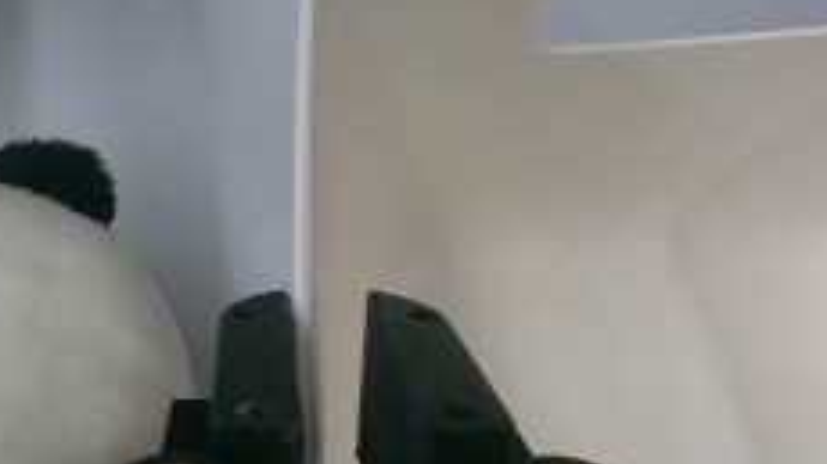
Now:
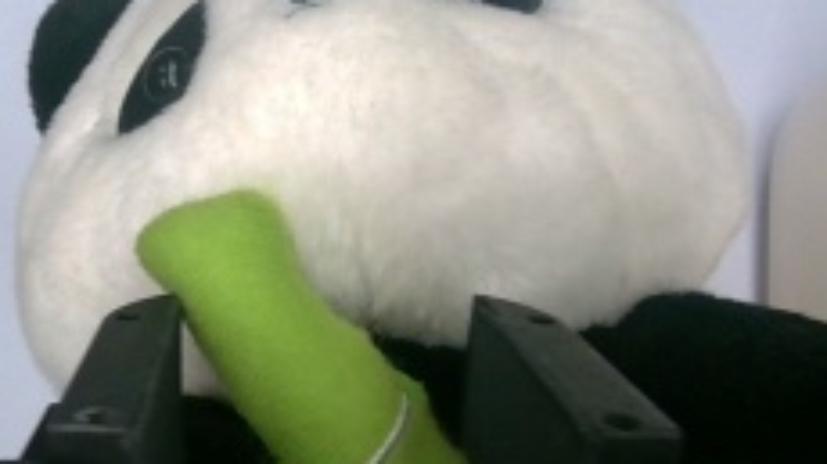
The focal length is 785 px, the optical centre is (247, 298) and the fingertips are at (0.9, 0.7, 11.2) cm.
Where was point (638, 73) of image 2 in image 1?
out of view
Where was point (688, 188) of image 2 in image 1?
[25, 417]
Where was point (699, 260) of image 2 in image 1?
[70, 460]
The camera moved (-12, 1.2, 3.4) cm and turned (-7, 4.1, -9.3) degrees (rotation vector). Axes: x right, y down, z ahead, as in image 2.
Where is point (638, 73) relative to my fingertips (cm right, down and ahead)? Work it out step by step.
In image 1: out of view, so can't triangulate
Depth by eye: about 11.9 cm
Right of the camera = (x - centre x) * depth / focal length = (638 - 247) * 11.9 / 785 = 5.9 cm
Down from the camera = (y - centre y) * depth / focal length = (73 - 298) * 11.9 / 785 = -3.4 cm
Offset = (right, down, depth) - fingertips = (5.9, -3.4, 11.9) - (0.9, 0.7, 11.2) = (5.0, -4.1, 0.7) cm
Between the fingers? no
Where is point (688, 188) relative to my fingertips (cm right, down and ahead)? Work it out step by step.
In image 1: (25, 417)
Lens distortion: small
Without the rotation = (25, 417) rotated by (7, -4.1, 9.3) degrees = (-44, 280)
Shift in x = -44 - 688 = -732 px
Pixels from centre = -44 - 247 = -291 px
Depth = (focal length * move right - pixels from centre * move ahead) / shift = (785 * (-12) - (-291) * 3.4) / (-732) = (-9420 - (-989.4)) / (-732) = -8430.6 / (-732) = 11.5 cm
Right of the camera = (x - centre x) * depth / focal length = (688 - 247) * 11.5 / 785 = 6.5 cm
Down from the camera = (y - centre y) * depth / focal length = (188 - 298) * 11.5 / 785 = -1.6 cm
Offset = (right, down, depth) - fingertips = (6.5, -1.6, 11.5) - (0.9, 0.7, 11.2) = (5.6, -2.3, 0.3) cm
Between the fingers? no
